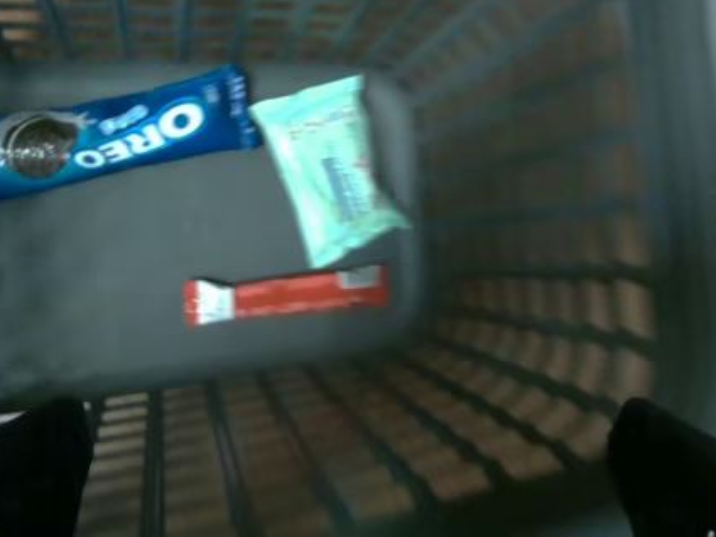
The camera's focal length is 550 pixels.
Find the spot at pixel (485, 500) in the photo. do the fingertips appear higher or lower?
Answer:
Higher.
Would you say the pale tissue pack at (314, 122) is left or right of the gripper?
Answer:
Left.
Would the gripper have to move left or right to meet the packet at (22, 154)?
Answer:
Left.
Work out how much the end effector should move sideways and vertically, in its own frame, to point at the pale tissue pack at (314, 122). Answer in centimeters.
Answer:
2.5 centimeters left / 3.4 centimeters down.
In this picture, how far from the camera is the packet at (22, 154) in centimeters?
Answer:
34.5 centimeters.
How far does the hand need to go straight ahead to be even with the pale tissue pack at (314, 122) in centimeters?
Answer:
33.4 centimeters.
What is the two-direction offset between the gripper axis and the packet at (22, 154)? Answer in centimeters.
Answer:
20.6 centimeters left / 3.5 centimeters down.
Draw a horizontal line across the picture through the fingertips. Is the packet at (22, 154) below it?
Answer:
No.
